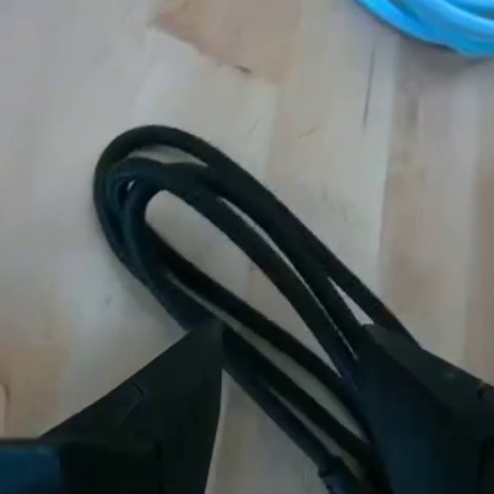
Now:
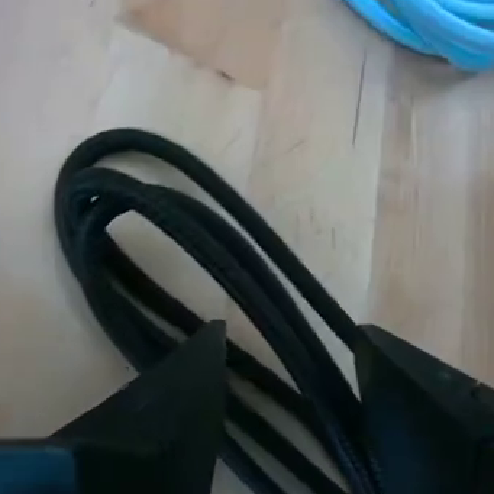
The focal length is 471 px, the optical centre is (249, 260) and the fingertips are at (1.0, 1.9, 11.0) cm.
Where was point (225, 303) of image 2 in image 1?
[246, 270]
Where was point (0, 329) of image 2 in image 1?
[59, 291]
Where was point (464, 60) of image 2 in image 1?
[469, 48]
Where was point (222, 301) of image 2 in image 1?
[244, 268]
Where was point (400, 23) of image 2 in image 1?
[407, 16]
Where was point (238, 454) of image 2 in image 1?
[270, 399]
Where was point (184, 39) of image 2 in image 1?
[208, 39]
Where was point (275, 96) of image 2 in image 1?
[291, 88]
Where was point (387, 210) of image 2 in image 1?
[396, 189]
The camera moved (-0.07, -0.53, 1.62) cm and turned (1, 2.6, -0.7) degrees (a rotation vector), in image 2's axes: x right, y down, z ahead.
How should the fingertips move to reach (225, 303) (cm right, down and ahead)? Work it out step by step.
Same point in image 1: (246, 270)
Lens distortion: small
With the camera's turn undone = (246, 270) rotated by (-1, -2.6, 0.7) degrees = (224, 278)
Disparity in y = 278 - 303 = -25 px
Pixels from centre = 278 - 260 = 18 px
Depth = (focal length × move down - pixels from centre × move ahead) / disparity = (471 × (-0.53) - 18 × 1.62) / (-25) = (-249.63 - 29.16) / (-25) = -278.79 / (-25) = 11.2 cm
Right of the camera = (x - centre x) × depth / focal length = (225 - 249) × 11.2 / 471 = -0.6 cm
Down from the camera = (y - centre y) × depth / focal length = (303 - 260) × 11.2 / 471 = 1.0 cm
From the fingertips = (right, down, depth) - fingertips = (-0.6, 1.0, 11.2) - (1.0, 1.9, 11.0) = (-1.6, -0.9, 0.2) cm
Would the fingertips close on that exact spot? maybe
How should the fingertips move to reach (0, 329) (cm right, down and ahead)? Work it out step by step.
Same point in image 1: (59, 291)
Lens distortion: small
With the camera's turn undone = (59, 291) rotated by (-1, -2.6, 0.7) degrees = (33, 297)
Disparity in x = 33 - 0 = 33 px
Pixels from centre = 33 - 249 = -216 px
Depth = (focal length × move right - pixels from centre × move ahead) / disparity = (471 × (-0.07) - (-216) × 1.62) / 33 = (-32.97 - (-349.92)) / 33 = 316.95 / 33 = 9.6 cm
Right of the camera = (x - centre x) × depth / focal length = (0 - 249) × 9.6 / 471 = -5.1 cm
Down from the camera = (y - centre y) × depth / focal length = (329 - 260) × 9.6 / 471 = 1.4 cm
From the fingertips = (right, down, depth) - fingertips = (-5.1, 1.4, 9.6) - (1.0, 1.9, 11.0) = (-6.1, -0.5, -1.4) cm
Would the fingertips close on that exact spot? no
